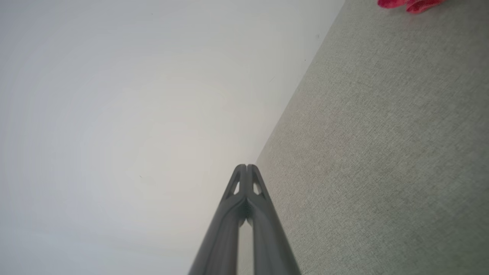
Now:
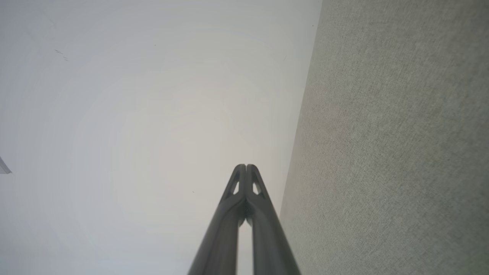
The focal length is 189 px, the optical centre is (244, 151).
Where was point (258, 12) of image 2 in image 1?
[263, 27]
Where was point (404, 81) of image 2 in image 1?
[370, 139]
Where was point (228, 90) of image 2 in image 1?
[211, 86]
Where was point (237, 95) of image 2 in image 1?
[219, 95]
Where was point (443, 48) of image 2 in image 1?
[407, 124]
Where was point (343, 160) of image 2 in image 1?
[302, 186]
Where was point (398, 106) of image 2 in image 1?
[360, 156]
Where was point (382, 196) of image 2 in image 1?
[327, 226]
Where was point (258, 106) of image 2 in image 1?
[235, 112]
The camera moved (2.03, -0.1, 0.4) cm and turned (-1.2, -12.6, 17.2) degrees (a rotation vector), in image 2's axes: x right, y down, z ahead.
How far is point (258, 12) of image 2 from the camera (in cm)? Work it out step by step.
Match in image 1: (263, 27)
Lens distortion: small
Without the rotation = (263, 27) rotated by (1.2, 12.6, -17.2) degrees = (266, 12)
Parallax in x = 266 - 258 = 8 px, too small to triangulate
Depth ≈ 48.8 cm
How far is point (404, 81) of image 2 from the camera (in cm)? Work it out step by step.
Match in image 1: (370, 139)
Lens distortion: small
Without the rotation = (370, 139) rotated by (1.2, 12.6, -17.2) degrees = (429, 81)
Parallax in x = 429 - 404 = 25 px
Pixels from centre = 429 - 244 = 185 px
Depth = (focal length * move right - pixels from centre * move ahead) / parallax = (189 * 2.03 - 185 * 0.4) / 25 = (383.67 - 74) / 25 = 309.67 / 25 = 12.4 cm
